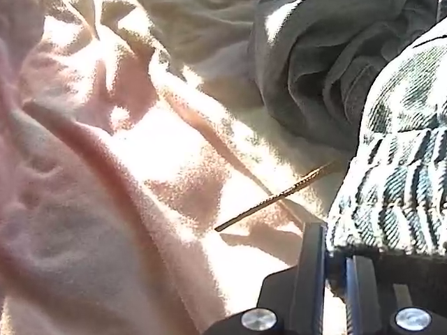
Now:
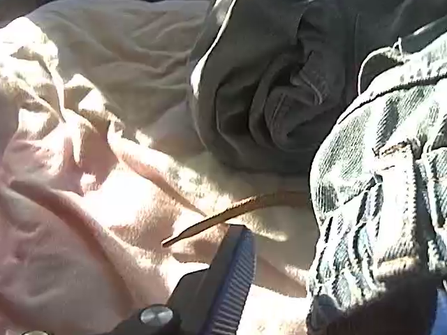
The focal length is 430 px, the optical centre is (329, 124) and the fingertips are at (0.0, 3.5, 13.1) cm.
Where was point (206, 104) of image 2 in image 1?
[279, 55]
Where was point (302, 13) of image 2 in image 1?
out of view
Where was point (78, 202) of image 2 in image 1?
[107, 143]
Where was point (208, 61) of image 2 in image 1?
[296, 9]
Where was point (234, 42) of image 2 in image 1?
out of view
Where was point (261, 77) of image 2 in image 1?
[349, 41]
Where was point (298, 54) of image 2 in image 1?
[400, 27]
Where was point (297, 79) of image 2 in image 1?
[389, 52]
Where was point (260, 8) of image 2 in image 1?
out of view
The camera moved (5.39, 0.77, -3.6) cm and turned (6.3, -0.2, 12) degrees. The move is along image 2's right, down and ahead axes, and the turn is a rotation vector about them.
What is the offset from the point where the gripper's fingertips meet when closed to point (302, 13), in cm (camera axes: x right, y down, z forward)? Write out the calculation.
Same point in image 1: out of view, so can't triangulate
Depth ≈ 28.1 cm
Right of the camera ≈ -1.8 cm
Down from the camera ≈ -7.4 cm
From the fingertips = (right, down, depth) − fingertips = (-1.8, -7.4, 28.1) − (0.0, 3.5, 13.1) = (-1.8, -10.9, 15.0) cm
Between the fingers? no
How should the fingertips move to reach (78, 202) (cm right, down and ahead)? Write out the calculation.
Same point in image 1: (107, 143)
Lens distortion: too large to triangulate
Depth ≈ 25.3 cm
Right of the camera ≈ -17.1 cm
Down from the camera ≈ 5.3 cm
From the fingertips = (right, down, depth) − fingertips = (-17.1, 5.3, 25.3) − (0.0, 3.5, 13.1) = (-17.1, 1.8, 12.2) cm
Between the fingers? no
